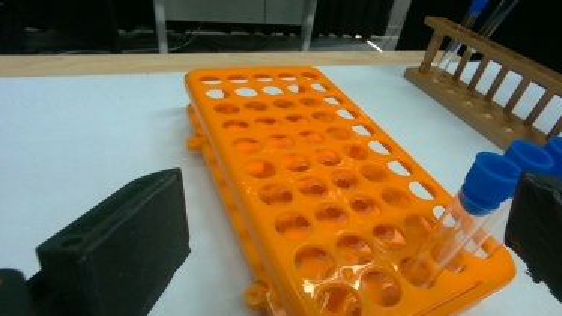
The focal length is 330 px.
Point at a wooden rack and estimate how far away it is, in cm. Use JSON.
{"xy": [492, 118], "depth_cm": 39.5}
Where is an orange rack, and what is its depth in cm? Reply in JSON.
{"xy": [334, 202], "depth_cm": 18.1}
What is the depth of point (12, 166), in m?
0.218
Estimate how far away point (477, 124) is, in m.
0.386
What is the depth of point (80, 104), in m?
0.284
